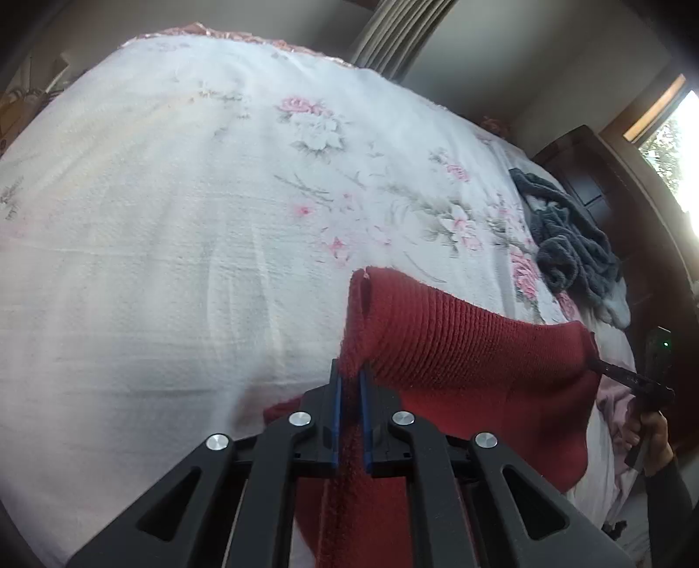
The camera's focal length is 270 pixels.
Q1. Quick one: depth of the spot at pixel x=175, y=376? Answer in a sentence.
A1. The depth of the spot at pixel x=175, y=376 is 17.3 centimetres.

Q2. Please report the distance between the lens and the spot at pixel x=464, y=447. Answer in a sentence.
A2. From the viewpoint of this photo, the spot at pixel x=464, y=447 is 6.7 centimetres away.

Q3. Looking at this photo, would you say the spot at pixel x=196, y=183 is nearer to the camera than the spot at pixel x=299, y=425?
A3. no

Q4. Depth order question: does the spot at pixel x=304, y=379 come after the spot at pixel x=406, y=218 going away from the camera?
A4. no

Q5. Range to the spot at pixel x=362, y=361? Answer in a sentence.
A5. Relative to the camera, the spot at pixel x=362, y=361 sits at a depth of 11.6 centimetres.

